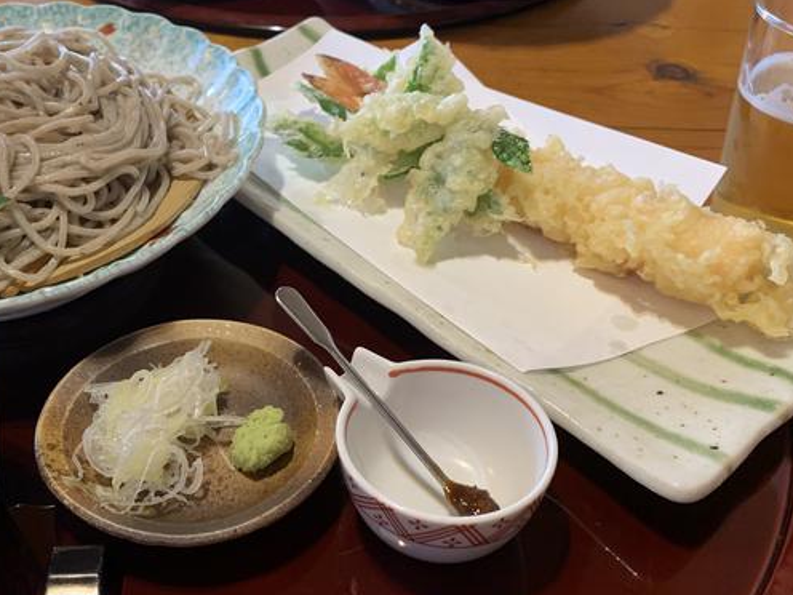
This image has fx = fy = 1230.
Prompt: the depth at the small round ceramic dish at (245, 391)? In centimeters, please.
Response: 38.2 cm

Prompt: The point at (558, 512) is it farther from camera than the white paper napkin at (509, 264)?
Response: No

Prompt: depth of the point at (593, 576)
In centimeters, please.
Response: 33.6 cm

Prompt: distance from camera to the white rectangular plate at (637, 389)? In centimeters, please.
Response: 37.2 cm

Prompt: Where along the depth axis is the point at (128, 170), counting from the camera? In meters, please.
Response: 0.432 m

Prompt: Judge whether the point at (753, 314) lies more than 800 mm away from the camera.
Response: No

